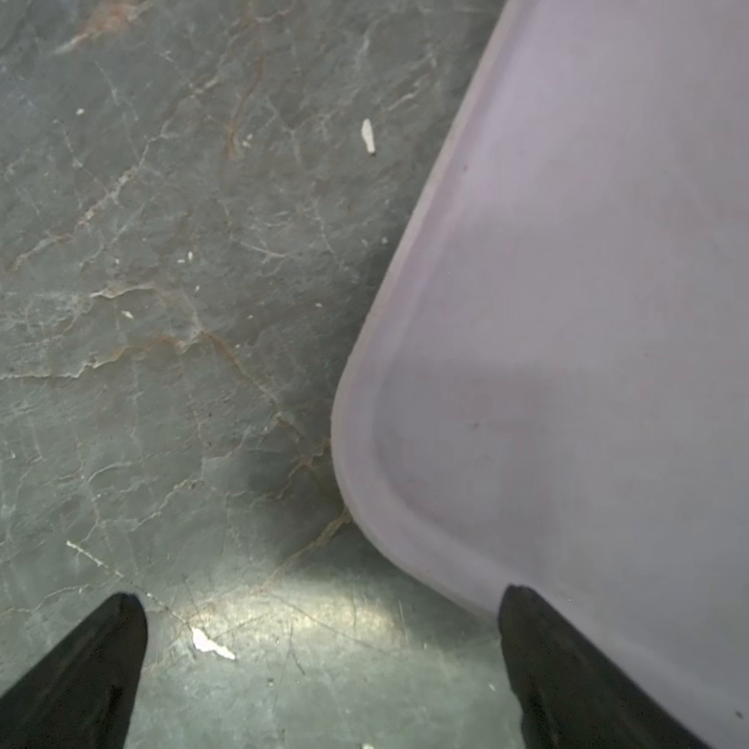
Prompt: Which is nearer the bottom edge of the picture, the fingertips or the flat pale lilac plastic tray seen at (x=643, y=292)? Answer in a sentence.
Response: The fingertips are closer to the bottom edge than the flat pale lilac plastic tray seen at (x=643, y=292).

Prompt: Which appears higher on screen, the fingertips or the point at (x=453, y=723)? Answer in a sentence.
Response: The fingertips are higher in the 2D image.

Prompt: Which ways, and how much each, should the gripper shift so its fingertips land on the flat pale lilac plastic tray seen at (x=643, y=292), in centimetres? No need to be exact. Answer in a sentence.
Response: To bring the fingertips to the flat pale lilac plastic tray seen at (x=643, y=292), the gripper must move 8 cm right, 6 cm up and 3 cm forward.

